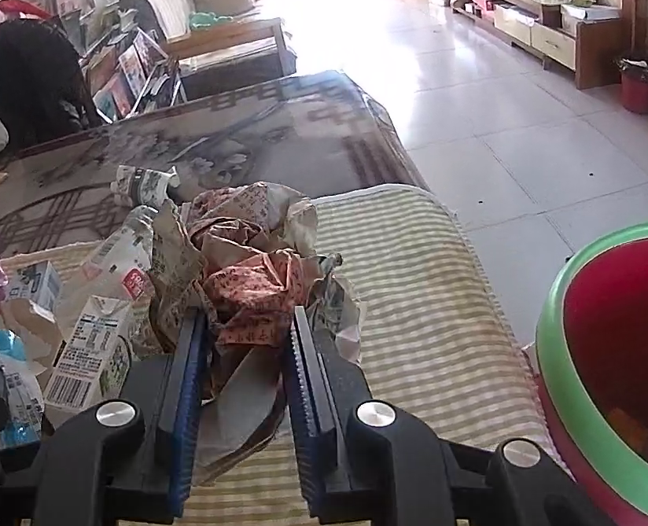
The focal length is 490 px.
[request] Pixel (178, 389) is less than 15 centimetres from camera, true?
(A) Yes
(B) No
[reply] (A) Yes
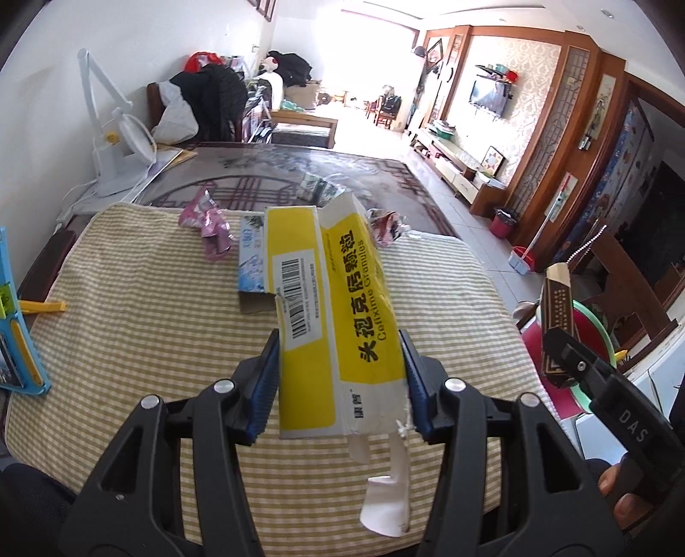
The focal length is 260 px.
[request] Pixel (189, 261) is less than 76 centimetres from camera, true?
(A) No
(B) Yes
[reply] (B) Yes
